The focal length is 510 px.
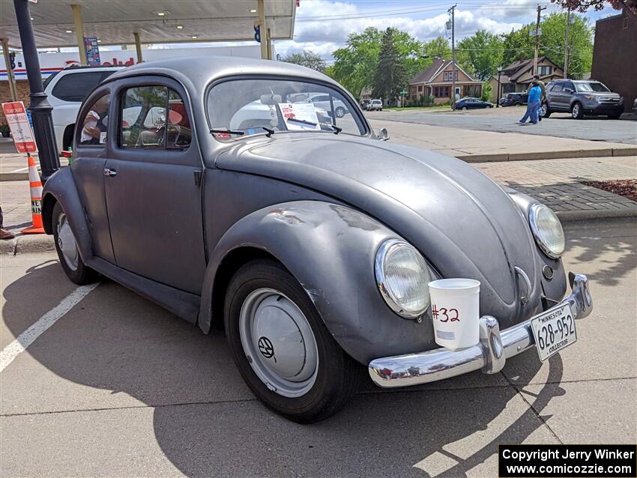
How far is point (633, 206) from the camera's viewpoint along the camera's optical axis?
234 inches

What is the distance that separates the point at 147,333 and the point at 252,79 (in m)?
1.83

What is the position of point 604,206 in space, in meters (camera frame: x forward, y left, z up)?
(5.99, -3.37, 0.38)

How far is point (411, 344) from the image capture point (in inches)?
81.6

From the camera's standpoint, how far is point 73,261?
4.40 metres

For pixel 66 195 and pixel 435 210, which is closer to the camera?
pixel 435 210

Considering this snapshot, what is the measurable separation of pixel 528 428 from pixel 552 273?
80cm

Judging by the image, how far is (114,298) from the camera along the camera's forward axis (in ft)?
13.5

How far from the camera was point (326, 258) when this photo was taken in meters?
2.13

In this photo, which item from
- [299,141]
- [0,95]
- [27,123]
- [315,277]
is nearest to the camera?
[315,277]

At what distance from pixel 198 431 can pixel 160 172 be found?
1.57 metres

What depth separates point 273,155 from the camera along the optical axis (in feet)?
9.17

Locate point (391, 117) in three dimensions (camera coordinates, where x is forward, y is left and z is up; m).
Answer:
(35.44, -5.09, 8.49)

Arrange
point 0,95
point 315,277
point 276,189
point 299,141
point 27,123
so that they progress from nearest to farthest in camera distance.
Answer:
point 315,277 < point 276,189 < point 299,141 < point 27,123 < point 0,95

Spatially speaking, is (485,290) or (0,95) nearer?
(485,290)

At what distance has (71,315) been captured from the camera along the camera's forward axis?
379 cm

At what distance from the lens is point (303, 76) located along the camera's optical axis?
364 cm

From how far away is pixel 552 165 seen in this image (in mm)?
8867

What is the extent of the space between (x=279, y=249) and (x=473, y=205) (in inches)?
39.8

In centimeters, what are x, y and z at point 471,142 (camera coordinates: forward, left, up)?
(1234, -372, 234)

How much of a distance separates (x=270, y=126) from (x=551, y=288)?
191 centimetres

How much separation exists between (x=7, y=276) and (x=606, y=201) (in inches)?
261
